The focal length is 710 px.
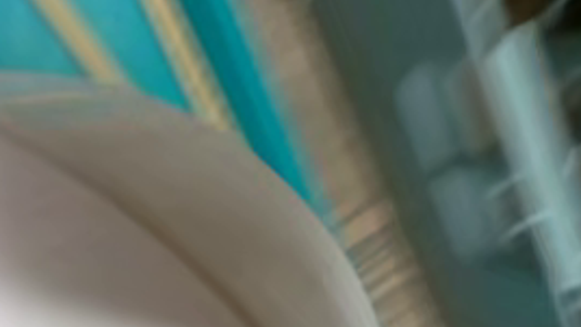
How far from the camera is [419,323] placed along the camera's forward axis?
273 mm

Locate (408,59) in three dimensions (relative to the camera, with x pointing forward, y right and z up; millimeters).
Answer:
(201, 34, 29)

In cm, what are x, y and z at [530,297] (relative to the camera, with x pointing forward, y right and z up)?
(19.1, 6.8, -3.8)

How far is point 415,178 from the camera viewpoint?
22.8 cm

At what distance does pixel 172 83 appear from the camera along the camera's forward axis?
24.4 cm

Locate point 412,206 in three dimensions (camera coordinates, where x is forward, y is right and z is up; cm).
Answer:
(23.9, 4.2, -1.5)

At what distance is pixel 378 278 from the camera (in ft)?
0.879

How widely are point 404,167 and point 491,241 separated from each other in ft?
0.148

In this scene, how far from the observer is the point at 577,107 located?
266 mm

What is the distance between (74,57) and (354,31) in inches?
3.47

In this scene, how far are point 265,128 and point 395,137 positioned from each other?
0.045 m

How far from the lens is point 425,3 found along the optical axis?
0.180 meters

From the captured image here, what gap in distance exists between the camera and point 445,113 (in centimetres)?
19.4

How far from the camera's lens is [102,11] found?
23.9 cm

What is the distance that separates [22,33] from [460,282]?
158 millimetres

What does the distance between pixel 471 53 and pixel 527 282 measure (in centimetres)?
6.7

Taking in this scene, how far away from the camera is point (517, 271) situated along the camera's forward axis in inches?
7.56
